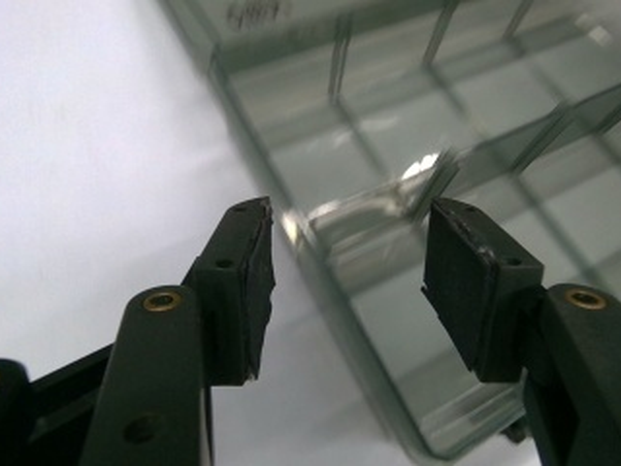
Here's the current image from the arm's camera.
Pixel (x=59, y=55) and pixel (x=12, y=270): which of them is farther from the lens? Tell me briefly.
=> Pixel (x=59, y=55), by depth.
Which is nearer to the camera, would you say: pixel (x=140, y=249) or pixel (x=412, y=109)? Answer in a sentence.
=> Pretty sure it's pixel (x=140, y=249).
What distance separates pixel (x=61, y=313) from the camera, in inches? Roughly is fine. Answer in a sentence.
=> Pixel (x=61, y=313) sits about 5 inches away.
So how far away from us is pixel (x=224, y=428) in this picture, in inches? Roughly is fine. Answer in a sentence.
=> It's roughly 5 inches from the lens.
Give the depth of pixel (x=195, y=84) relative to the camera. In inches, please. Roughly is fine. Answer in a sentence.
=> I'd estimate 7 inches.
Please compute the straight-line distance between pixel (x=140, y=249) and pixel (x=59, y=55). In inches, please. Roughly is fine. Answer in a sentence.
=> I'd say 4 inches.
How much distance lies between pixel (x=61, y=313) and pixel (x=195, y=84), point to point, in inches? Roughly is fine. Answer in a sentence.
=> They're about 4 inches apart.
